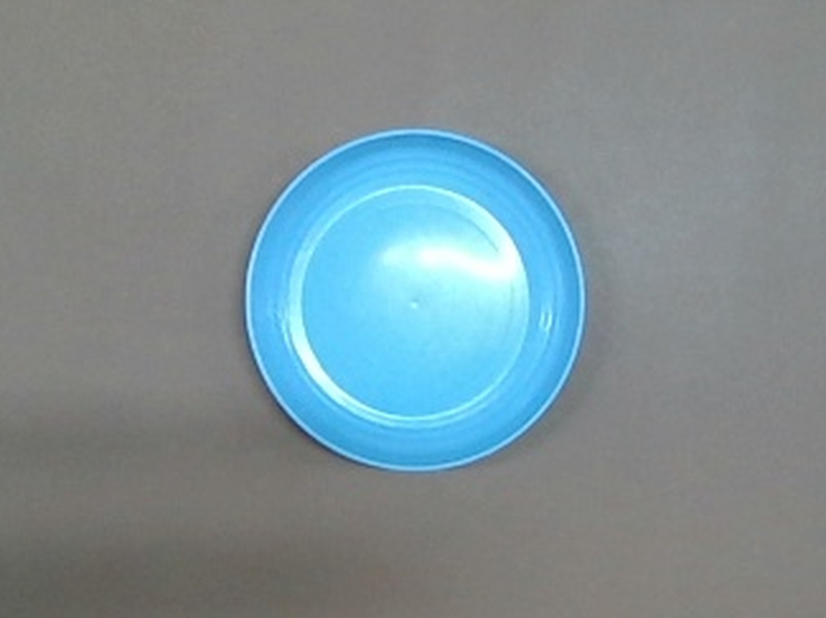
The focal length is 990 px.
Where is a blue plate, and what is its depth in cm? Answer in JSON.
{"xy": [415, 268], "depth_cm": 58.9}
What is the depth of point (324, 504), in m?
0.608
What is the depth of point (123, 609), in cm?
61.2
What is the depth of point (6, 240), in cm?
58.5
